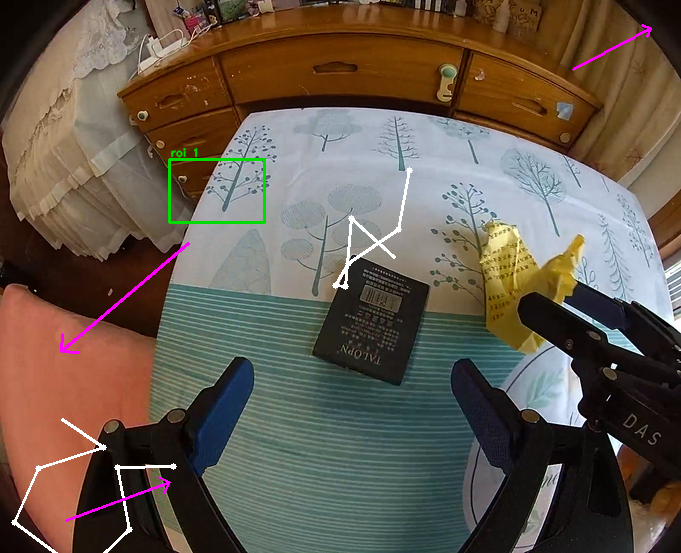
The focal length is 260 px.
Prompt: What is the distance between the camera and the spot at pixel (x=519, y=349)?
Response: Around 14.7 cm

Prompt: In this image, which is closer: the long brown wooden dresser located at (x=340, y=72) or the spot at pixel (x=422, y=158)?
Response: The spot at pixel (x=422, y=158)

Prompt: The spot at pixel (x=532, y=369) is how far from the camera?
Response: Around 16.3 cm

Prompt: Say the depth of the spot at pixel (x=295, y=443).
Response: Around 15.4 cm

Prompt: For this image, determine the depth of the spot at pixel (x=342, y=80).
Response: Around 41.1 cm

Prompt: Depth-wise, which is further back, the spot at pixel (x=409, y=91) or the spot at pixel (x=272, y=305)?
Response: The spot at pixel (x=409, y=91)

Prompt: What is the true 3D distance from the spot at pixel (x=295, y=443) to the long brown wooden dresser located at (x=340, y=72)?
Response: Around 60.0 cm

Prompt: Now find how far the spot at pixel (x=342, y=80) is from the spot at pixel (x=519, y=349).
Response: Around 56.1 cm

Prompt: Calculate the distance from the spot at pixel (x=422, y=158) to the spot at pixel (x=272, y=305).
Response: Around 20.0 cm

